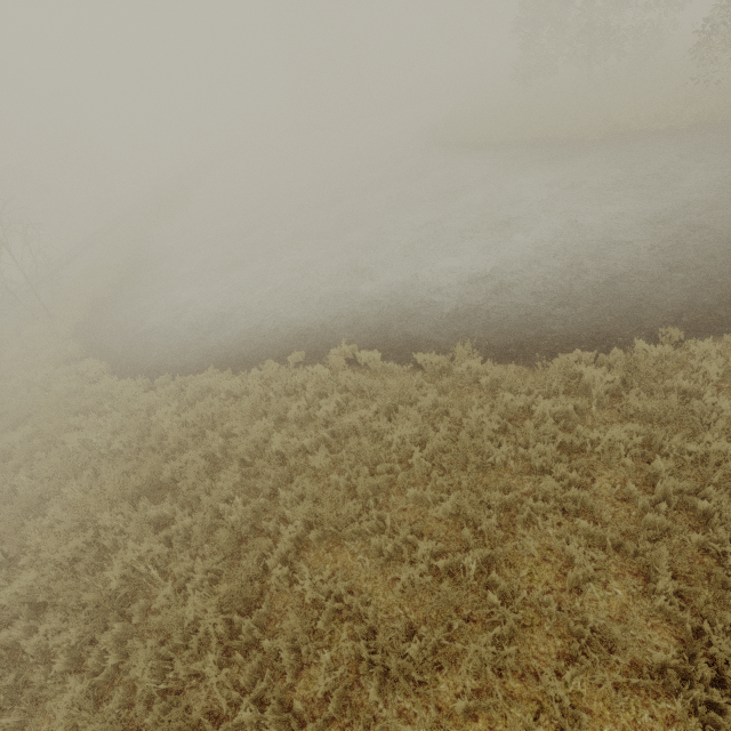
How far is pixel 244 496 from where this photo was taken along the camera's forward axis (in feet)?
20.4

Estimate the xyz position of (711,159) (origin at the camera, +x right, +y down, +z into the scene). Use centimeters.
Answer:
(1120, -669, 1185)

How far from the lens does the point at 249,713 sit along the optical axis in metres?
3.85

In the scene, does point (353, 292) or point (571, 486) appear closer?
point (571, 486)

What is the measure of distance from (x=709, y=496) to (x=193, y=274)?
61.1ft

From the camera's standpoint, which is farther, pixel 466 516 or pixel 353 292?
pixel 353 292

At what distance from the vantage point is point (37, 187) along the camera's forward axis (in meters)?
33.1

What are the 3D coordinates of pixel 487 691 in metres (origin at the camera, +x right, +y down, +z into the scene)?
(1.23, 3.31, 3.71)

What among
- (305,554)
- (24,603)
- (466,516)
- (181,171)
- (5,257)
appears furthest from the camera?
(181,171)

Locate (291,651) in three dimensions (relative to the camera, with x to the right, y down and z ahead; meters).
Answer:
(-0.87, 3.39, 4.32)

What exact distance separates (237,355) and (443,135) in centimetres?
2454

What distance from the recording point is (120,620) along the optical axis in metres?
5.14

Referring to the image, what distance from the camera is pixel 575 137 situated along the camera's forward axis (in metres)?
17.4

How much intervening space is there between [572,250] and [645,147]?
8534mm

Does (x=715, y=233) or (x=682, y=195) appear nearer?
(x=715, y=233)

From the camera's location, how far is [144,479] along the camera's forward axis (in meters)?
6.56

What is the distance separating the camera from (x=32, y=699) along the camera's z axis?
474 centimetres

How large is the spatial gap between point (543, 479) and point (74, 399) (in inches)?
448

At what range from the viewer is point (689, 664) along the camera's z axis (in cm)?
326

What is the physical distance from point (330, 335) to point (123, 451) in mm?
5423

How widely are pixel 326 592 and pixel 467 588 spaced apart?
178 centimetres

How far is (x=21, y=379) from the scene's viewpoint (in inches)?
456

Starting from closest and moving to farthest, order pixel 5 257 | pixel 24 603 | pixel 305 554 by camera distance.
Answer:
pixel 305 554
pixel 24 603
pixel 5 257
